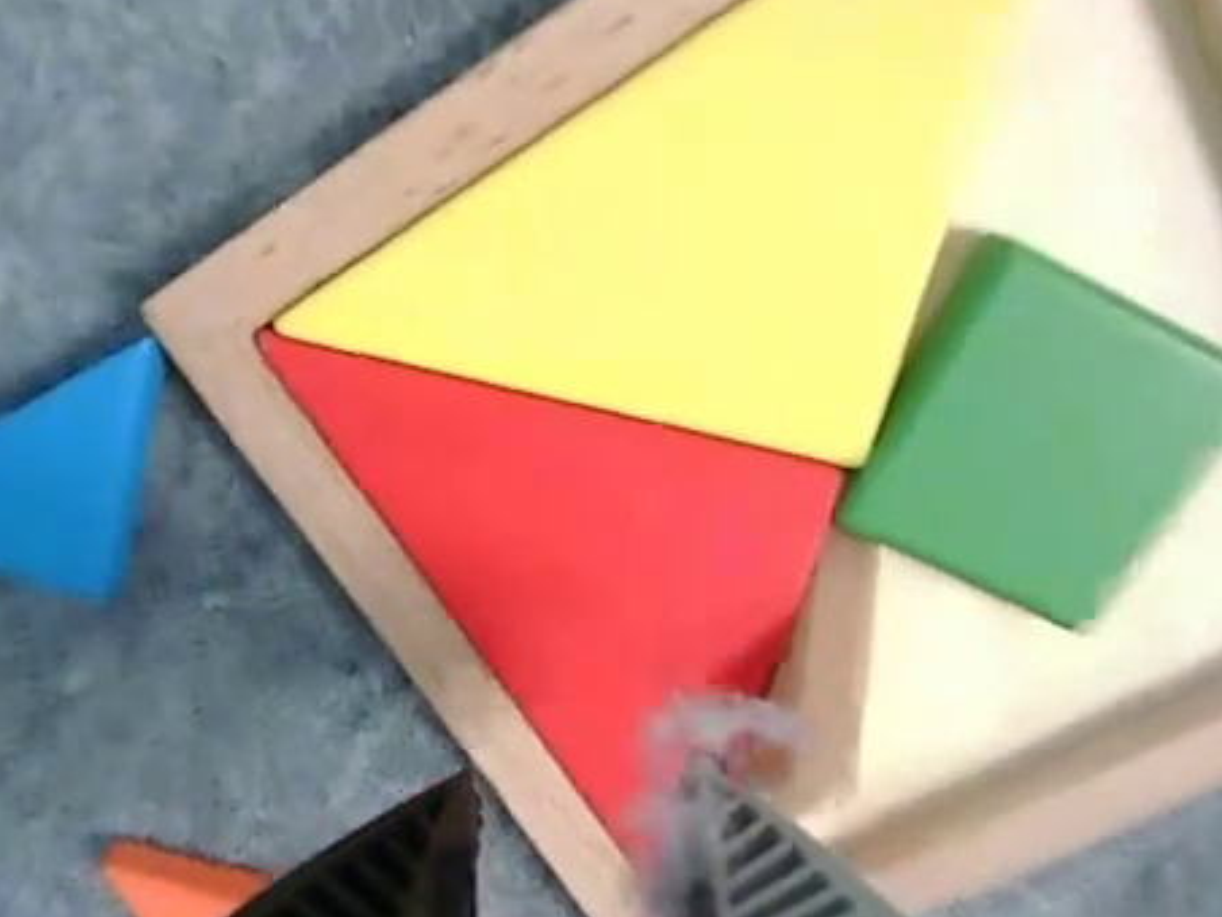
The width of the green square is 3 centimetres.
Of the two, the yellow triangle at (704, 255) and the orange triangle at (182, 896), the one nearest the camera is the yellow triangle.
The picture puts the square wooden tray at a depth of 13 centimetres.
